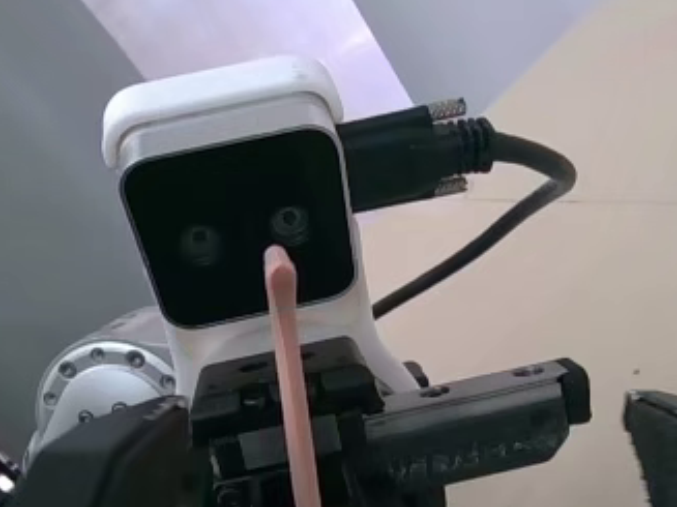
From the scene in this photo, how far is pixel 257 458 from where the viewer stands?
0.490 feet

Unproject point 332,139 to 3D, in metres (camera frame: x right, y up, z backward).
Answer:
(-0.001, 0.021, -0.159)

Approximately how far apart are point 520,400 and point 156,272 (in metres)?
0.078

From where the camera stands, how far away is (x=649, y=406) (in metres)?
0.098

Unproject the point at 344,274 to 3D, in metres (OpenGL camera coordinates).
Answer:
(0.001, -0.005, -0.176)

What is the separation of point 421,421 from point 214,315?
50mm

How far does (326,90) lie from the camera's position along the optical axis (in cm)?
16.0

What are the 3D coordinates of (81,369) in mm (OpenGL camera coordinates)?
(-84, -38, -259)

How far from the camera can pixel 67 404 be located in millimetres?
258

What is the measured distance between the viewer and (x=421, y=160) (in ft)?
0.575

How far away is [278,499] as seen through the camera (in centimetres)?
14.5

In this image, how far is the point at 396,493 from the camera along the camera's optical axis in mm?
152

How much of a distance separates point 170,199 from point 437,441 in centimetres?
7.0

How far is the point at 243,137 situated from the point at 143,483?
8.7 centimetres

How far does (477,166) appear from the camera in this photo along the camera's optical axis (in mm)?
179

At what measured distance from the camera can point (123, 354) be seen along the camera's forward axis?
25.9cm

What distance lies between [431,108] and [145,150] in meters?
0.062

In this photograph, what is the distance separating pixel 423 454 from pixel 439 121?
0.232ft
